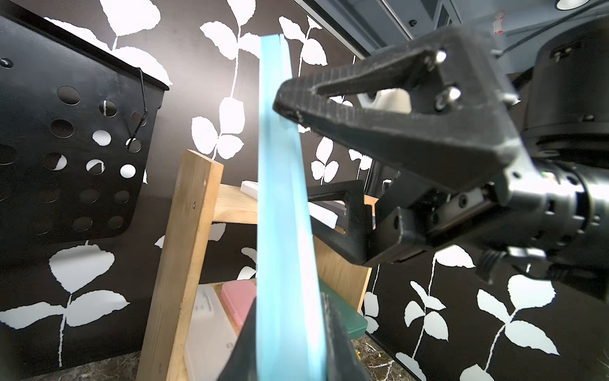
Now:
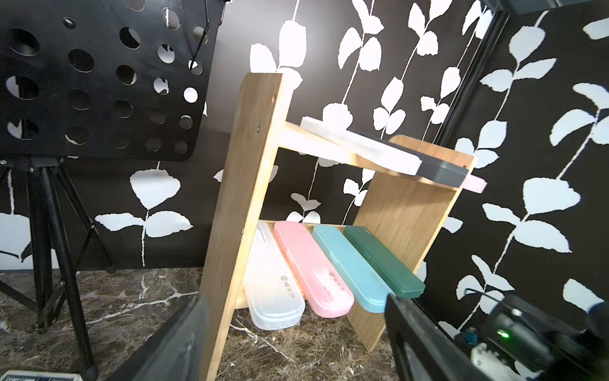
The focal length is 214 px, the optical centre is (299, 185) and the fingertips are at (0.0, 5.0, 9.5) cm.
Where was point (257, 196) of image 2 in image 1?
[193, 269]
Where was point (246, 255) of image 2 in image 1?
[186, 330]
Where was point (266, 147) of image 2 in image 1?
[201, 224]
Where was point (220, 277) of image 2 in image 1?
[158, 360]
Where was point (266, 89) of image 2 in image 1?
[200, 172]
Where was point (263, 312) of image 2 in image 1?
out of view
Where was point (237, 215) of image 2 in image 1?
[175, 289]
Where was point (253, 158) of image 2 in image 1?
[190, 232]
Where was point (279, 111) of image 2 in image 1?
[210, 191]
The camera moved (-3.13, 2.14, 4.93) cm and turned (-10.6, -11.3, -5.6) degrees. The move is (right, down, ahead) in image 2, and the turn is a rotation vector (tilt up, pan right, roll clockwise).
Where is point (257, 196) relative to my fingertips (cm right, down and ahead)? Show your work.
In image 1: (193, 269)
Lens distortion: small, but non-square pixels can throw off triangulation
Depth by eye ≈ 23.5 cm
Right of the camera = (x − centre x) × depth / focal length = (257 − 299) × 23.5 / 214 = -4.6 cm
Down from the camera = (y − centre y) × depth / focal length = (196 − 185) × 23.5 / 214 = 1.2 cm
From the fingertips = (right, down, depth) − fingertips = (-4.6, 1.2, 23.5) − (0.0, 5.0, 9.5) = (-4.6, -3.8, 14.0) cm
If I closed now, would that point be between the fingertips? no
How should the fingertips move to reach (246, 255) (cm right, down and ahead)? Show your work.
In image 1: (186, 330)
Lens distortion: small
Corrected for the turn = (186, 330) rotated by (10.6, 11.3, 5.6) degrees = (233, 262)
Shift in x = 233 − 246 = -13 px
Pixels from centre = 233 − 299 = -66 px
Depth = (focal length × move right − pixels from centre × move ahead) / shift = (214 × (-3.13) − (-66) × 4.93) / (-13) = (-669.82 − (-325.38)) / (-13) = -344.44 / (-13) = 26.5 cm
Right of the camera ≈ -6.5 cm
Down from the camera ≈ 8.2 cm
From the fingertips = (right, down, depth) − fingertips = (-6.5, 8.2, 26.5) − (0.0, 5.0, 9.5) = (-6.5, 3.2, 17.0) cm
If I closed now, would that point be between the fingertips? no
